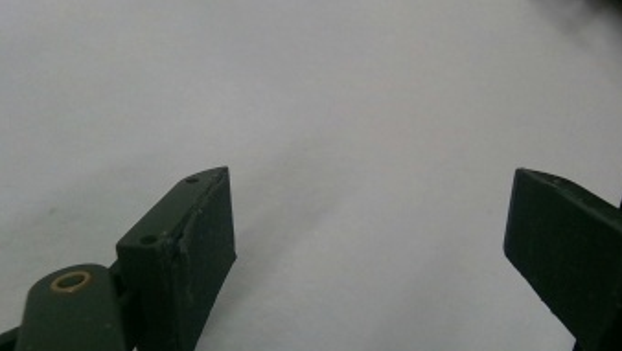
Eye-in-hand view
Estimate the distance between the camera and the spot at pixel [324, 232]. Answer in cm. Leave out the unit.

15.4

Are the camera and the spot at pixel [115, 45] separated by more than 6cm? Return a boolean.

true

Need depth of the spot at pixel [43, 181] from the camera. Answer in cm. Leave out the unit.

12.6

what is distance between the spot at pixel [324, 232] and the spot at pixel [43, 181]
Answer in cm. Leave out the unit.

9.4

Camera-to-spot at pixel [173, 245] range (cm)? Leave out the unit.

6.8

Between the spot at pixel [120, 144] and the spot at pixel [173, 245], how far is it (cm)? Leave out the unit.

8.5

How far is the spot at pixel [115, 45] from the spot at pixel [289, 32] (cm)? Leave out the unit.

7.4

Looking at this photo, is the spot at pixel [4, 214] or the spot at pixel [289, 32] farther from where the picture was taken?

spot at pixel [289, 32]

